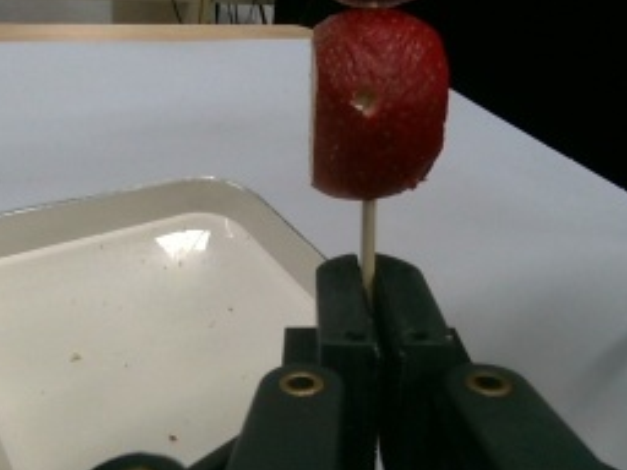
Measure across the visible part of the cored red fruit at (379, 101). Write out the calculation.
Real span ≈ 2.9 cm
Edges: (379, 11), (379, 197)
Span in the image = 197 − 11 = 186 px
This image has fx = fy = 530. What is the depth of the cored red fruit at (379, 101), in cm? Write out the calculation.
Depth = focal length × real span ÷ span in the image = 530 × 2.9 ÷ 186 = 8.3 cm
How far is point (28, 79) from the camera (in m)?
0.35
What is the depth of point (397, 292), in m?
0.09
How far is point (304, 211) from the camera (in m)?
0.31
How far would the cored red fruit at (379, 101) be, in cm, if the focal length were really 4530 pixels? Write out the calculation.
Depth = focal length × real span ÷ span in the image = 4530 × 2.9 ÷ 186 = 70.6 cm
